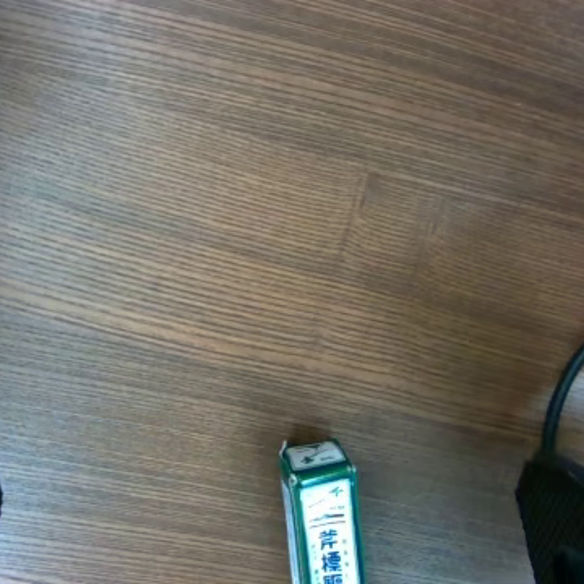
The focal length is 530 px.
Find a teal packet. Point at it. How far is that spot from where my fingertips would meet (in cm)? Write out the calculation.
Where the fingertips would meet: at (257, 480), depth ≈ 9.5 cm
Teal packet: at (320, 477), depth ≈ 22.1 cm
Forward = object depth - fingertip depth = 22.1 - 9.5 = 12.6 cm
Right of the fingertips ≈ 2.5 cm
Down from the fingertips ≈ 4.4 cm
Straight-line distance = sqrt(forward^2 + right^2 + down^2) = sqrt(12.6^2 + 2.5^2 + 4.4^2) = 13.6 cm
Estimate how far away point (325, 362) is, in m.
0.245
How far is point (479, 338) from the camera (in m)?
0.251
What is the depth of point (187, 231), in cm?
23.2
